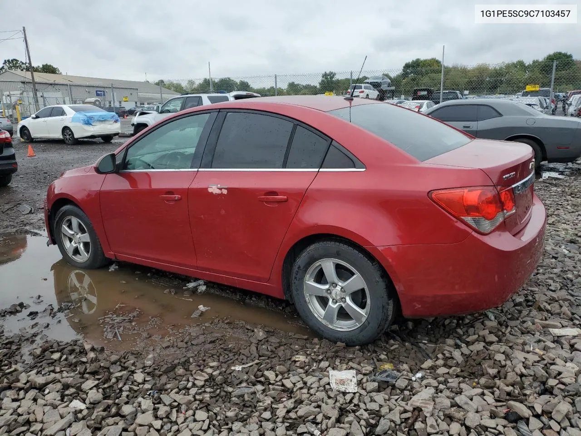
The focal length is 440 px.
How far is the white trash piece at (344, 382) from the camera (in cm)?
263.9
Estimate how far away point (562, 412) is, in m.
2.238
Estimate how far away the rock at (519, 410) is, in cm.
228.9
